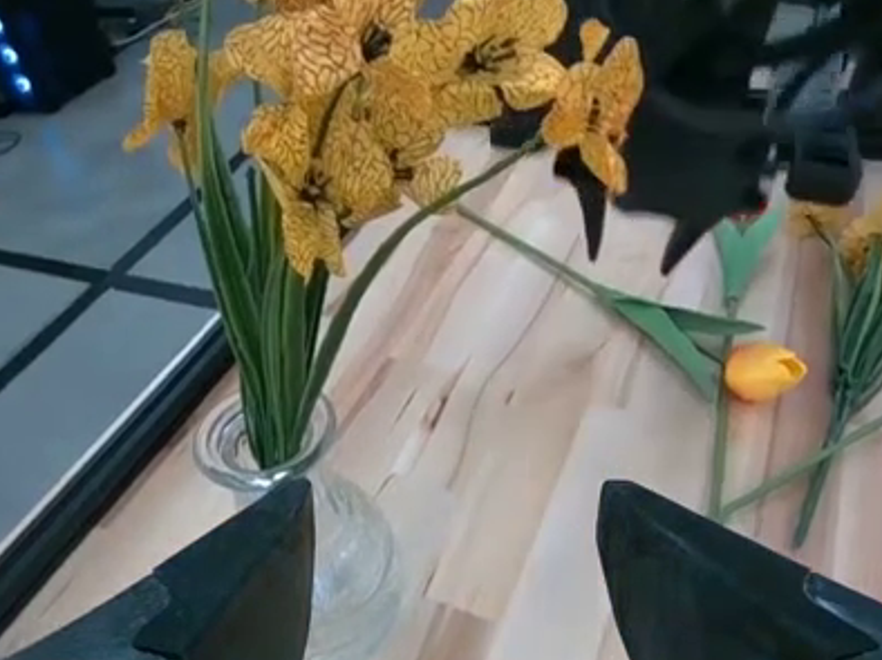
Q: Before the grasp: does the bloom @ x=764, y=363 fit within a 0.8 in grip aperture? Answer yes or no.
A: no
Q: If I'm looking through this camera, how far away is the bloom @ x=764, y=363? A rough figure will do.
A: ~15 in
